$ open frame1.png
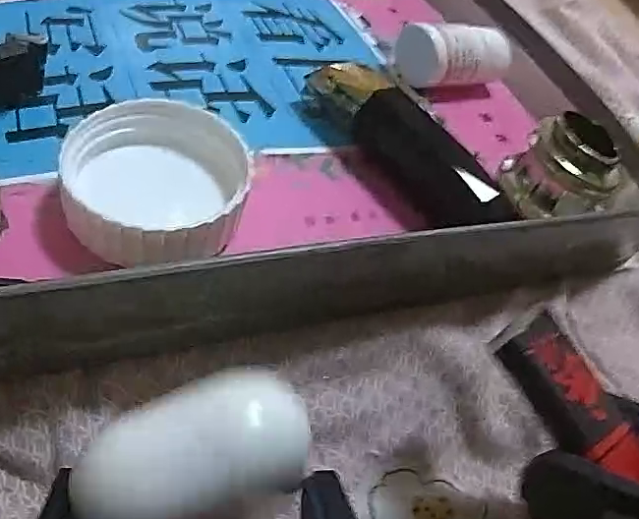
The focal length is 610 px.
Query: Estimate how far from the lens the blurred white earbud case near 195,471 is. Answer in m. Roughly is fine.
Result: That's 0.10 metres.
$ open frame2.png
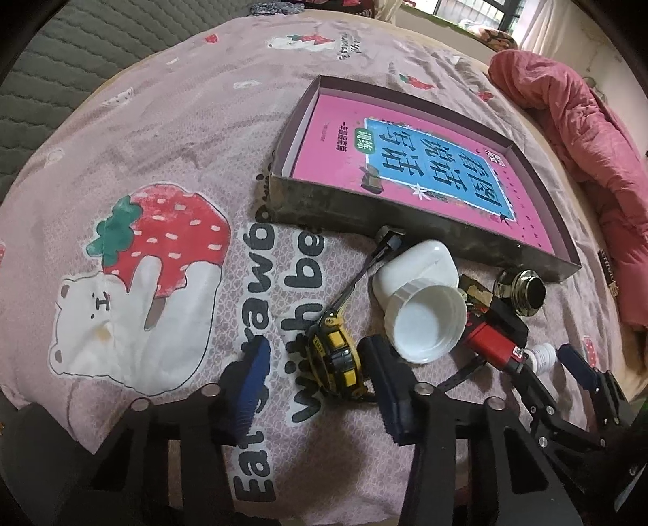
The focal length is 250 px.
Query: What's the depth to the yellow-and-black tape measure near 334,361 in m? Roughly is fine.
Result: 0.10 metres from the camera.
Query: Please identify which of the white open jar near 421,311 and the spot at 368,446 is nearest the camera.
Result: The spot at 368,446 is closest.
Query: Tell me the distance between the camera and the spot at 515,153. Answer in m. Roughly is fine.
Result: 0.25 metres, roughly.
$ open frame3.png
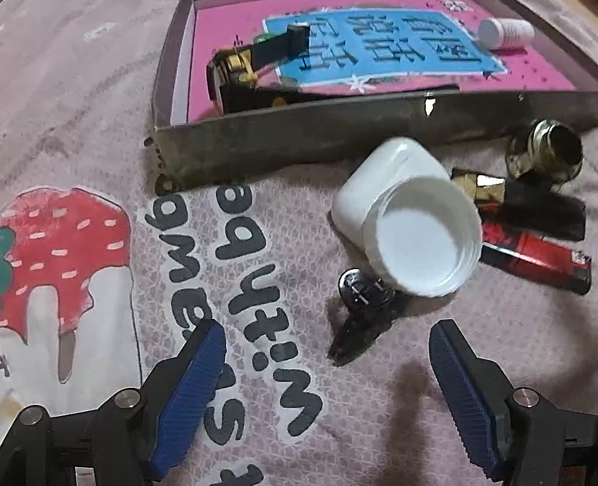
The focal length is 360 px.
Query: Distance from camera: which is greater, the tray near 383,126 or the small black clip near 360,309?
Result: The tray, it's more distant.
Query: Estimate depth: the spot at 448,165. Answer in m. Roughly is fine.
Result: Estimated at 0.18 metres.
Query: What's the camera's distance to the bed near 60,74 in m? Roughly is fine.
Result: Somewhere near 0.23 metres.
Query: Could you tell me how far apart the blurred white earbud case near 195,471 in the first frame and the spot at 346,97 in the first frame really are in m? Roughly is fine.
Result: 0.14 metres or so.
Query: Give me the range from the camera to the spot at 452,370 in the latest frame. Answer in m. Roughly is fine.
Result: About 0.09 metres.
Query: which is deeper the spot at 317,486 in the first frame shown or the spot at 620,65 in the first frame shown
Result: The spot at 620,65 in the first frame shown sits farther back.
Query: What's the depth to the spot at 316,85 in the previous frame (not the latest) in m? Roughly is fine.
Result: The spot at 316,85 in the previous frame (not the latest) sits about 0.24 metres away.
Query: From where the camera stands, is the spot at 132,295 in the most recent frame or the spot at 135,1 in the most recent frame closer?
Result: It's the spot at 132,295 in the most recent frame.
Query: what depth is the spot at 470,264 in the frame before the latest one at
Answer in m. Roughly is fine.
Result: The depth is 0.17 metres.
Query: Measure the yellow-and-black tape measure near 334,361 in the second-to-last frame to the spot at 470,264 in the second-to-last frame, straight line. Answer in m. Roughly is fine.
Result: 0.14 metres
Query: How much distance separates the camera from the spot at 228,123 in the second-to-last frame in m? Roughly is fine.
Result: Roughly 0.20 metres.
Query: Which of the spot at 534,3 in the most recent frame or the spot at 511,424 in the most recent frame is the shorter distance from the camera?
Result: It looks like the spot at 511,424 in the most recent frame is nearer.
